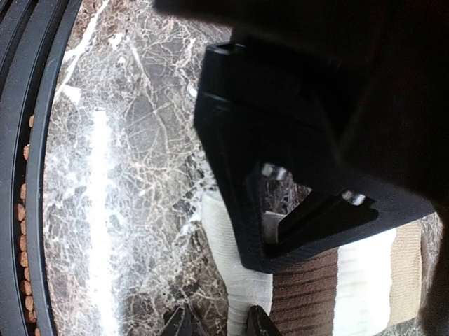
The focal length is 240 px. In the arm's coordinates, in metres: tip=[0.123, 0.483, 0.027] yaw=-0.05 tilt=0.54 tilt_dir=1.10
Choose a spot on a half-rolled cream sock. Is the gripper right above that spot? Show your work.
Half-rolled cream sock: pixel (248, 287)
Going straight down, the gripper lands at: (215, 244)
Gap right in the picture ≈ 0.012 m
Gap up in the picture ≈ -0.019 m
Picture right, in the arm's axes = (cos(yaw), sin(yaw)) = (cos(-0.05), sin(-0.05)) = (0.999, -0.050)
Picture up, in the arm's axes = (-sin(yaw), cos(yaw)) = (0.050, 0.999)
Move = gap right * picture right + gap up * picture up = 0.012 * (0.999, -0.050) + (-0.019) * (0.050, 0.999) = (0.011, -0.020) m
Goal = tip + move = (0.123, 0.483) + (0.011, -0.020) = (0.134, 0.463) m
Distance to move = sqrt(0.011^2 + (-0.020)^2) = 0.023 m
Lined up (within 0.02 m)? 0.023 >= 0.02, so no
